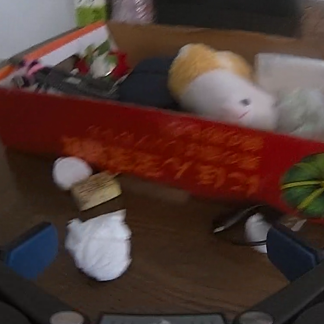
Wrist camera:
**To pick up the white round lid @ (71, 173), how wide is it across? Reply in plain English.**
Around 3.0cm across.

